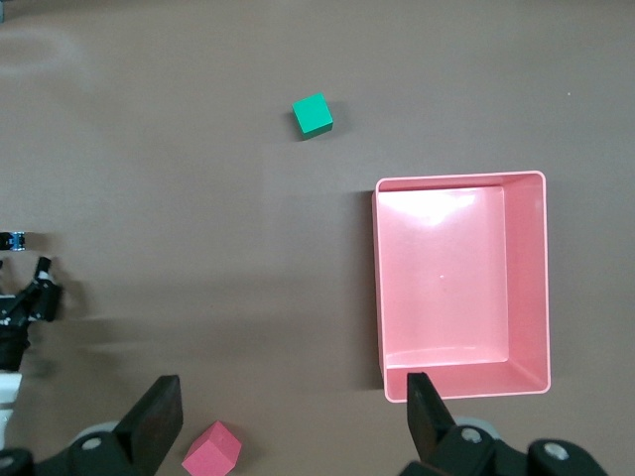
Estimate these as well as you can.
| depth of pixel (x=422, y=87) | 62.8 centimetres |
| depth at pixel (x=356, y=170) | 63.5 centimetres |
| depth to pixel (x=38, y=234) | 63.6 centimetres |
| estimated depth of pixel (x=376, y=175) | 63.6 centimetres |
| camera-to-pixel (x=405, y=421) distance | 65.6 centimetres |
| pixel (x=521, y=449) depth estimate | 65.9 centimetres |
